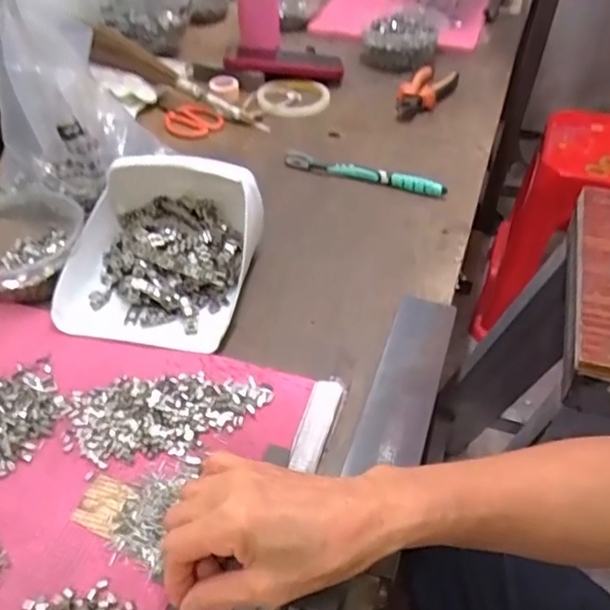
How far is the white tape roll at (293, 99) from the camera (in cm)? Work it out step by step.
Edges: (256, 98), (330, 98)
Actual span across the view ≈ 10.3 cm
Span in pixels = 330 - 256 = 74 px
Focal length ≈ 620 px
Distance from the camera = focal length · actual span / span in pixels = 620 · 10.3 / 74 = 86.3 cm
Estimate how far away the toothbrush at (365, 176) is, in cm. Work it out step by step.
Edges: (284, 157), (447, 190)
Actual span across the view ≈ 18.8 cm
Span in pixels = √((447 - 284)² + (190 - 157)²) = 166 px
Distance from the camera = focal length · actual span / span in pixels = 620 · 18.8 / 166 = 70.2 cm
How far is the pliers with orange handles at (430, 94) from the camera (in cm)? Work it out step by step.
Edges: (398, 119), (456, 71)
Actual span across the view ≈ 10.5 cm
Span in pixels = √((456 - 398)² + (119 - 71)²) = 75 px
Distance from the camera = focal length · actual span / span in pixels = 620 · 10.5 / 75 = 86.8 cm
